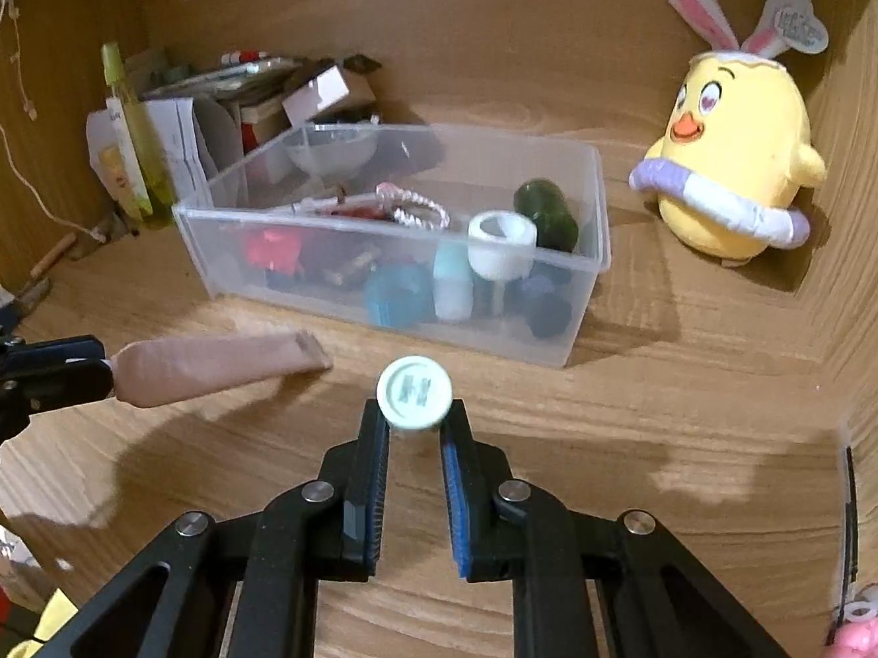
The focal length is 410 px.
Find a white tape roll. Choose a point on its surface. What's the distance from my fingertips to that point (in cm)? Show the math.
Where the fingertips would meet: at (412, 425), depth ≈ 12.9 cm
White tape roll: at (509, 263), depth ≈ 17.8 cm
Forward = object depth - fingertip depth = 17.8 - 12.9 = 4.9 cm
Right of the fingertips ≈ 4.4 cm
Down from the fingertips ≈ -5.9 cm
Straight-line distance = √(forward² + right² + down²) = √(4.9² + 4.4² + (-5.9)²) = 8.8 cm
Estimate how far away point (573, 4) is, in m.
0.283
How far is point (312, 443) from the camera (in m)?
0.192
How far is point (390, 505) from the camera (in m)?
0.165
